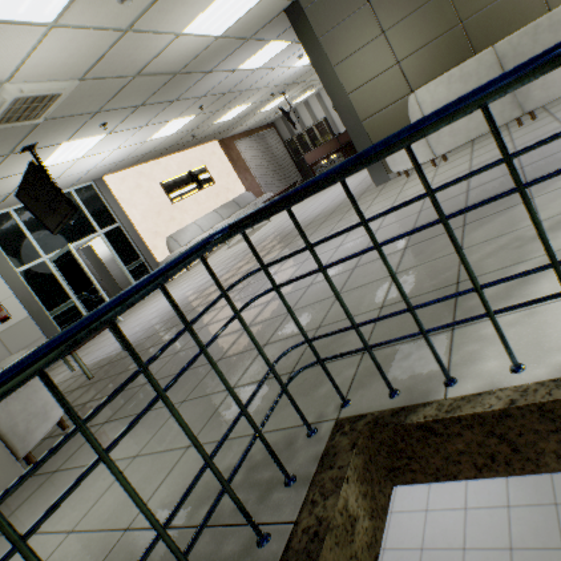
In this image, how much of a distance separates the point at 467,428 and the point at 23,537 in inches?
53.6

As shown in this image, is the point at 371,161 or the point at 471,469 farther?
the point at 471,469

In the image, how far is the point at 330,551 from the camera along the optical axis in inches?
55.1

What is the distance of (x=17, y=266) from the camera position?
29.8 ft

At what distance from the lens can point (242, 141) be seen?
17.2 meters

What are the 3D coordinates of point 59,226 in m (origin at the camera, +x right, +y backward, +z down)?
(-3.52, -6.91, -0.88)

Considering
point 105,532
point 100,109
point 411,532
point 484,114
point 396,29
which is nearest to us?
point 484,114

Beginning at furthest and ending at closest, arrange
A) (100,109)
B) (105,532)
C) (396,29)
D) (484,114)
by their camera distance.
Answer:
(100,109) > (396,29) > (105,532) > (484,114)

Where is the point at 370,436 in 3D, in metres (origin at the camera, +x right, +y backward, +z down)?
(0.37, -1.76, 0.63)

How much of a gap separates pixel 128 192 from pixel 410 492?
10.0 meters

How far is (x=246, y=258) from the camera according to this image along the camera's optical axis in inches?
317

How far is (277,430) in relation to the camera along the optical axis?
2.13 meters

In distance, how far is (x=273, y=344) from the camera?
3198 mm

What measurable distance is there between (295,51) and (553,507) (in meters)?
9.60

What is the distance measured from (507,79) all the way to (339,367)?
1.61 meters

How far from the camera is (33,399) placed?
12.7 feet

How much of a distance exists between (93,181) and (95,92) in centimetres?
569

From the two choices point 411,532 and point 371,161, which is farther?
point 411,532

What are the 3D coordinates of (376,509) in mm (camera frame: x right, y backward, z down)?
(374, -1679, 876)

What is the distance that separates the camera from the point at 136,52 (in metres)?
5.38

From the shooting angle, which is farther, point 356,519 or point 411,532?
point 411,532

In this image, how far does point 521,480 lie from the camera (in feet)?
16.9

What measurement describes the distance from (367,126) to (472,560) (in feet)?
20.0
